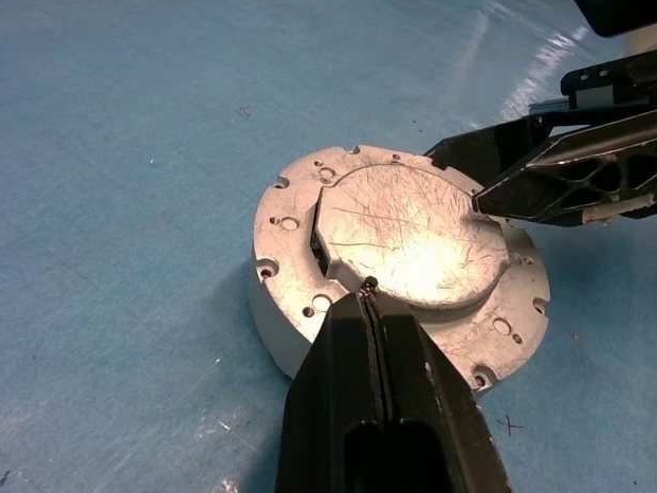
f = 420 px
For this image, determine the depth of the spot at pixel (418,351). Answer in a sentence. It's roughly 7.2 cm from the lens.
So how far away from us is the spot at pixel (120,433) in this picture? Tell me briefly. Close to 11.1 cm.
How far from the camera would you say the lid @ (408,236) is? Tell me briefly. 12.0 cm.
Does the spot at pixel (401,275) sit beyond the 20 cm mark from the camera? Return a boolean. False
